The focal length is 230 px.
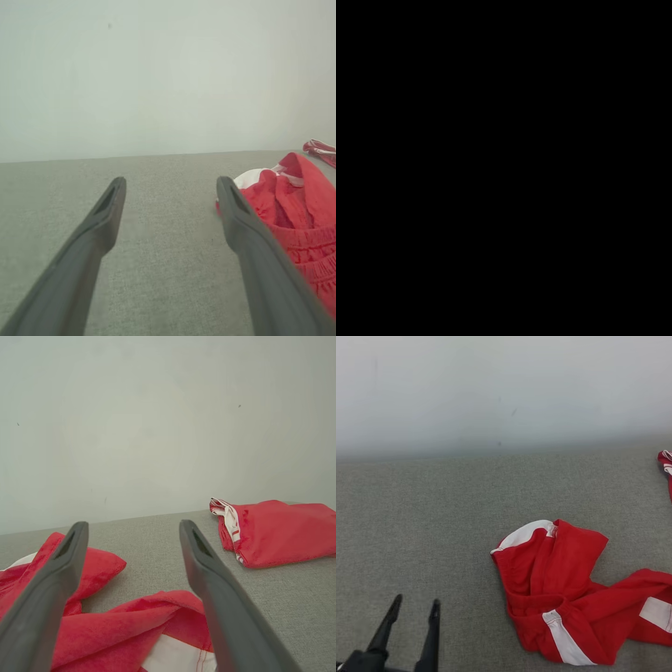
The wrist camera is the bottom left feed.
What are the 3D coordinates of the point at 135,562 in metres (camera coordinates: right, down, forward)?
(-0.048, 0.086, 0.330)

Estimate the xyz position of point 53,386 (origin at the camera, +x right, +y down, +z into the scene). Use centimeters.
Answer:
(-28.2, -29.1, 55.3)

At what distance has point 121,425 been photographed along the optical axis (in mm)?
592

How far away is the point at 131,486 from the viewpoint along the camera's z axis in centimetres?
64.5

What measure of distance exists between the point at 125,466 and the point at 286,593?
1.591 feet

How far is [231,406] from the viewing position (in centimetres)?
59.8

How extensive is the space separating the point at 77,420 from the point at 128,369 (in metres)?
0.17

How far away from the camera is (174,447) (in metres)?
0.62

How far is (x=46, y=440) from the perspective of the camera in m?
0.59

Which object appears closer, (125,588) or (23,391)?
(125,588)

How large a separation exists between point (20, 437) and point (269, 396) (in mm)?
643

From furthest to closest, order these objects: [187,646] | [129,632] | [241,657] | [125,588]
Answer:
1. [125,588]
2. [187,646]
3. [129,632]
4. [241,657]

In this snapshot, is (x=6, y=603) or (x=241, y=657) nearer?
(x=241, y=657)

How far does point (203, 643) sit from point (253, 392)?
581mm

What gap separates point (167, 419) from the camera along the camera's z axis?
597mm

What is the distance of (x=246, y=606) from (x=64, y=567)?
0.06 m

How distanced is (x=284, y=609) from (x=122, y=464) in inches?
19.77

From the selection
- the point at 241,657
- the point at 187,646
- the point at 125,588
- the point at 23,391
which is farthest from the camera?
the point at 23,391

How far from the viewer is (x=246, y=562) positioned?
29.4 cm

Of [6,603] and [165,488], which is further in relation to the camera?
[165,488]

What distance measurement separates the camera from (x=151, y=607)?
19.5 centimetres

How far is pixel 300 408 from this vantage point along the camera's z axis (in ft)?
2.00

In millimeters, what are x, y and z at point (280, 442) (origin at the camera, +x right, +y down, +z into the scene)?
(286, -156, 634)
